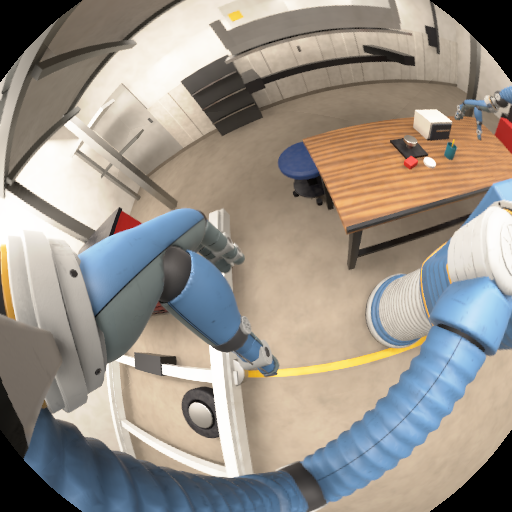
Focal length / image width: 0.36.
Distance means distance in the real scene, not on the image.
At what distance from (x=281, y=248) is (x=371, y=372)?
4.789 ft

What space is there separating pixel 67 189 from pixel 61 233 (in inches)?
41.08

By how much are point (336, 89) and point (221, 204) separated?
3.82m

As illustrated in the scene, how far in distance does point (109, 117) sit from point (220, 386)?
559.3 cm

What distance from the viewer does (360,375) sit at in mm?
1136

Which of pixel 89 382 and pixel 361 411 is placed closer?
pixel 89 382

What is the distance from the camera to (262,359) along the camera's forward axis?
0.548 feet

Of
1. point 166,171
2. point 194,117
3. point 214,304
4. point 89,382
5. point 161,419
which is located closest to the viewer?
point 89,382

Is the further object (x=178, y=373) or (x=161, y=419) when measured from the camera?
(x=161, y=419)

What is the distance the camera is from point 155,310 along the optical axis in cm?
186.1

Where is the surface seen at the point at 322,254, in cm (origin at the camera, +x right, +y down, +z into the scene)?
(62.7, -1.4, 168.0)

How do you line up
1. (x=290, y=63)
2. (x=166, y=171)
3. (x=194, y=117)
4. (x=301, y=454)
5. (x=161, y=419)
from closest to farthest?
(x=301, y=454), (x=161, y=419), (x=290, y=63), (x=194, y=117), (x=166, y=171)

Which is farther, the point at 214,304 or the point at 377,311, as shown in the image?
the point at 377,311

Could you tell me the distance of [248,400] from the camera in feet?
4.63

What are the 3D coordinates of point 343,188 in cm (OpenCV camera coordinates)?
(47.6, -36.7, 89.1)

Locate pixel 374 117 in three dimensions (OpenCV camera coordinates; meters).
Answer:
(1.950, -2.279, 2.019)

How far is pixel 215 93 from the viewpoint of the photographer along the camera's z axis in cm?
256.1

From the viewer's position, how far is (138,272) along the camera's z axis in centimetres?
7.8

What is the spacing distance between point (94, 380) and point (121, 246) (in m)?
0.07

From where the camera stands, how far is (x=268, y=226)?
2.06 meters

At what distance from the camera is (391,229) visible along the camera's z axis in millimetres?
1453

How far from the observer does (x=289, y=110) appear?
293.5 centimetres

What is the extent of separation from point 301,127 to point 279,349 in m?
3.21
